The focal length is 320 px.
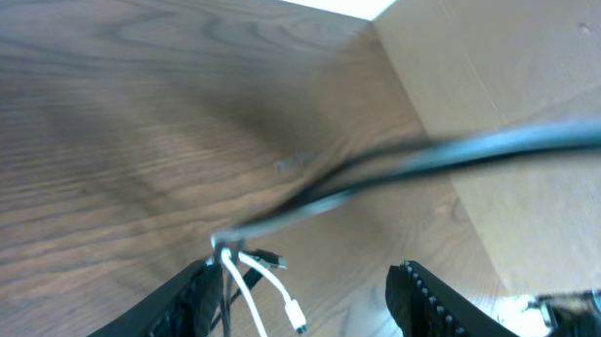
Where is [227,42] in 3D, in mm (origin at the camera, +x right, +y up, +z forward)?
(-108, 188, 472)

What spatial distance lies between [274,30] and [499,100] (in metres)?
0.53

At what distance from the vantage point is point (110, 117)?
32.3 cm

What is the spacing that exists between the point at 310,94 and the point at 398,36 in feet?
1.39

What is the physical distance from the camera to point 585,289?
27.27 inches

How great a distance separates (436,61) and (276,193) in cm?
59.5

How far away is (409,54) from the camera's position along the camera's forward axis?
82.2 centimetres

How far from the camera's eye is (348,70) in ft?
2.25

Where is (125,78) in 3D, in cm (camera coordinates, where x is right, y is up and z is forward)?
(-19.2, 9.9, 34.8)

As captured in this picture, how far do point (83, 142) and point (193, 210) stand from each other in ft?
0.40

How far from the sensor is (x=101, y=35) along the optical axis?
1.140 feet

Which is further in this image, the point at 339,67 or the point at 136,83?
the point at 339,67

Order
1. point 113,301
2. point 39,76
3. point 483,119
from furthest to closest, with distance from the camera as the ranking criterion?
point 483,119 > point 39,76 > point 113,301

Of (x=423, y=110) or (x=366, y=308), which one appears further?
(x=423, y=110)

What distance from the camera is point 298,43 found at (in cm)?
59.5

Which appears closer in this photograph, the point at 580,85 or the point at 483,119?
the point at 580,85

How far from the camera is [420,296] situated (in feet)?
0.23

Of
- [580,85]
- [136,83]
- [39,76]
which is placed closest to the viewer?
[39,76]

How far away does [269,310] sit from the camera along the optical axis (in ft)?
1.18

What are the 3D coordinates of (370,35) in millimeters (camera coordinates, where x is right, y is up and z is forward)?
(185, 353, 833)

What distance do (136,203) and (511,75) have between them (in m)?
0.78

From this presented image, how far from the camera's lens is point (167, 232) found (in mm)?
318

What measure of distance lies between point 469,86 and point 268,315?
0.69 m
